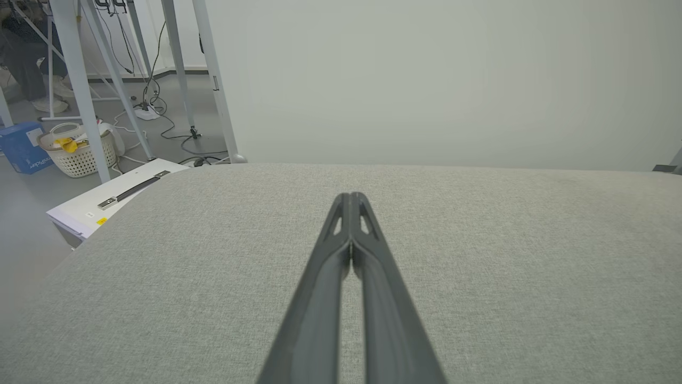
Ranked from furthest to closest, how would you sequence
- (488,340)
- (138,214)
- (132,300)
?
(138,214), (132,300), (488,340)

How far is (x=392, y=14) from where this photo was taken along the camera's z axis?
48.1 cm

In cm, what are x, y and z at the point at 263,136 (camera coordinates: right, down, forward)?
(-19.3, -11.7, 65.3)

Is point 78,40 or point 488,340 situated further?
point 78,40

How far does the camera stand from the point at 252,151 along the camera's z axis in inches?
26.85

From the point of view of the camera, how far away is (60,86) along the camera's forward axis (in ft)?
4.997

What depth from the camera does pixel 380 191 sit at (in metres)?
0.358

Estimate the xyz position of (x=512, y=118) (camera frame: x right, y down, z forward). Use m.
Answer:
(0.378, -0.142, 0.561)

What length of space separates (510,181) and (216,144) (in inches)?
47.95

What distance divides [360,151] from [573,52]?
467 mm

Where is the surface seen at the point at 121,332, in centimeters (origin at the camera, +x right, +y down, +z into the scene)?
(-17.7, 12.0, 20.0)

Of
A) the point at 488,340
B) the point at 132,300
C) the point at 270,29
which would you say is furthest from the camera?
the point at 270,29

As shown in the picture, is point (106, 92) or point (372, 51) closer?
point (372, 51)

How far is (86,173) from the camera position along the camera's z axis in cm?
97.3

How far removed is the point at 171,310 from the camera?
0.217 m

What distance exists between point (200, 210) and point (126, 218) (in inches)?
3.96

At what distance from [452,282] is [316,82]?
0.478 metres

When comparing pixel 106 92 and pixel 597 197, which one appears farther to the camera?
pixel 106 92

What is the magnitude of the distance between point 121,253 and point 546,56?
74.8cm

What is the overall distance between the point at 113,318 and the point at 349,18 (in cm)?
55.7

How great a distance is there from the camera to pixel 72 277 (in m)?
0.248

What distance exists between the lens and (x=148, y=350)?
0.625ft

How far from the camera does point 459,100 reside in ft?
1.815
